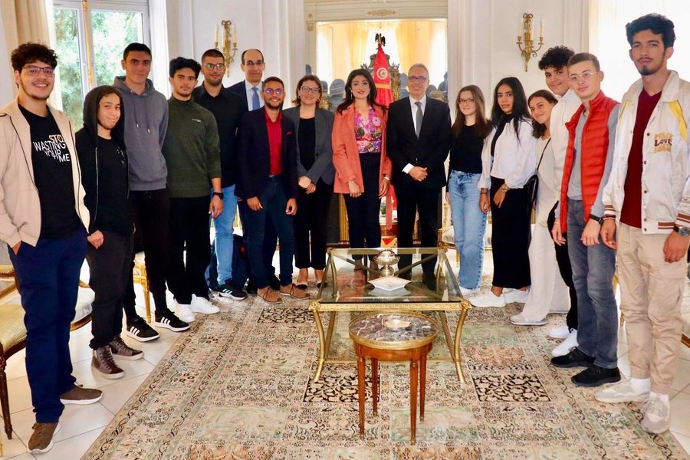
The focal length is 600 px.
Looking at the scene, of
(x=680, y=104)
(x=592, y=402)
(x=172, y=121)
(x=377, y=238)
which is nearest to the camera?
(x=680, y=104)

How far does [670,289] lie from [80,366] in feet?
9.64

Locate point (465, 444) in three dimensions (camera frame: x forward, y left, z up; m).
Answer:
(2.40, -0.49, -0.86)

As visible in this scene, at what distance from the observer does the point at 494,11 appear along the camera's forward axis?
6.14 metres

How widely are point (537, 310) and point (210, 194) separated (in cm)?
229

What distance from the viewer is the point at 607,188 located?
8.34 feet

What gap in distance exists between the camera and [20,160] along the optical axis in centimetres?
234

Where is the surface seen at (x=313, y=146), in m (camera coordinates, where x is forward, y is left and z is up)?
(4.38, 0.23, 0.61)

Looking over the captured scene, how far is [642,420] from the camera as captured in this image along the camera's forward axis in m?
2.51

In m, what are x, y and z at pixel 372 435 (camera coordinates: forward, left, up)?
(2.47, -0.11, -0.85)

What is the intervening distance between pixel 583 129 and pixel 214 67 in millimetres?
2459

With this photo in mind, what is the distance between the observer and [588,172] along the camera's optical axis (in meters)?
2.78

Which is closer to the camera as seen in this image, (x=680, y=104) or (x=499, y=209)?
(x=680, y=104)

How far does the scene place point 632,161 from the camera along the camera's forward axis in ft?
8.07

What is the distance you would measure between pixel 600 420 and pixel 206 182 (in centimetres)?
266

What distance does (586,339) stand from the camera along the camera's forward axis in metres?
3.12

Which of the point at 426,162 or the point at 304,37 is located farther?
the point at 304,37

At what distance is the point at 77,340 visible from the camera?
3.65 metres

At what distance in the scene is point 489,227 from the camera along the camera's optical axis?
4.86 meters

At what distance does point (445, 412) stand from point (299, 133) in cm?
241

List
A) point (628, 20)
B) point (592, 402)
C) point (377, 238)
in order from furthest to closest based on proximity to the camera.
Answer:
point (628, 20)
point (377, 238)
point (592, 402)

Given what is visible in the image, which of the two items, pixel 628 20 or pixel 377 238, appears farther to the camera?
pixel 628 20

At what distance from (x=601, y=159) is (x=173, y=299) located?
121 inches
